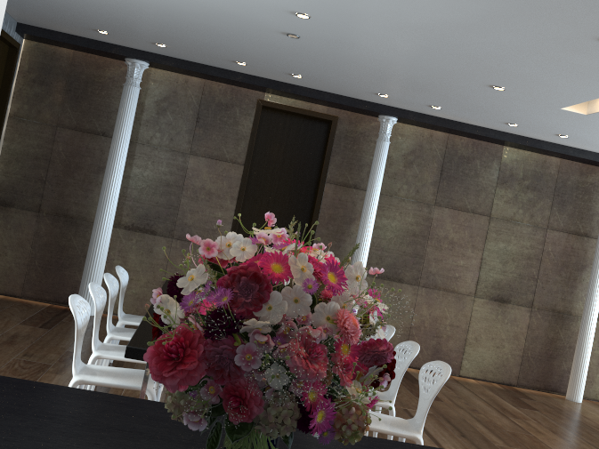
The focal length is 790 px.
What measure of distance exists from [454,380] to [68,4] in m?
5.89

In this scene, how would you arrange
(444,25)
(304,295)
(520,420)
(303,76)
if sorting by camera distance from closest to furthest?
(304,295), (444,25), (520,420), (303,76)

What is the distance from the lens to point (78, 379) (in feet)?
13.8

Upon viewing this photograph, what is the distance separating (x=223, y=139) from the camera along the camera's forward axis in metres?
9.28

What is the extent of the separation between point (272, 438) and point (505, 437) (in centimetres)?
571

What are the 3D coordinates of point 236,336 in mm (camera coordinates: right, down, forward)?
(-121, 215, 1524)

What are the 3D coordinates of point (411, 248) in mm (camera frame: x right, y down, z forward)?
(1363, 291, 9563)

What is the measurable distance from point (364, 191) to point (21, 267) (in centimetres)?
405

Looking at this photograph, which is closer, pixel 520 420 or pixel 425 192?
pixel 520 420

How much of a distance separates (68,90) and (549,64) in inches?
219

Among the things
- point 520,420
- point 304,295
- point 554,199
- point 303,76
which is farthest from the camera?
point 554,199

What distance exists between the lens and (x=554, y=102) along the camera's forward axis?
7.09 meters

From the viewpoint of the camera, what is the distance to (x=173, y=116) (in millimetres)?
9204

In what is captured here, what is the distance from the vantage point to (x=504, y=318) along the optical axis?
9.71m

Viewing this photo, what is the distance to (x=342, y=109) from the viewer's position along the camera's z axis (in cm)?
939

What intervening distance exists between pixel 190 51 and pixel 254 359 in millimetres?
7073

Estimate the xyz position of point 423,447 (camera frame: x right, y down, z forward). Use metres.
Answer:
(0.34, 0.61, 2.16)

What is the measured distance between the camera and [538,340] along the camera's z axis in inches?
385

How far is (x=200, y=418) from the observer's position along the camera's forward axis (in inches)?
62.5

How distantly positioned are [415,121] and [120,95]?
3.42 meters

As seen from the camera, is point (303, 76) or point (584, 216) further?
point (584, 216)

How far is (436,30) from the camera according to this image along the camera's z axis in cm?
554

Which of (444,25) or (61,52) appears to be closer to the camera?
(444,25)
